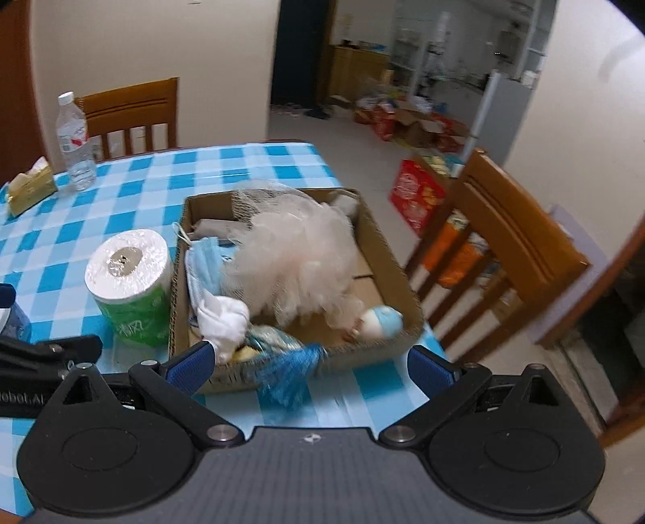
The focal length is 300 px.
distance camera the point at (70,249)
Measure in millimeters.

Estimated at 370 mm.

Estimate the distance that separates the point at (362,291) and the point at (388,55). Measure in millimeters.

~3872 mm

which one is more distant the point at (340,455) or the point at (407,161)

The point at (407,161) is farther.

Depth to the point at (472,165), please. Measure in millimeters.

Roughly 580 mm from the viewpoint.

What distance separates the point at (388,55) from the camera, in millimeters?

Its depth is about 2917 mm.

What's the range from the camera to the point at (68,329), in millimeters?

Depth: 284 mm.

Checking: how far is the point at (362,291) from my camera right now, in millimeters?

The depth is 378 mm.

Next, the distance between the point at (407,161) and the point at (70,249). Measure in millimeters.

roughly 1815 mm

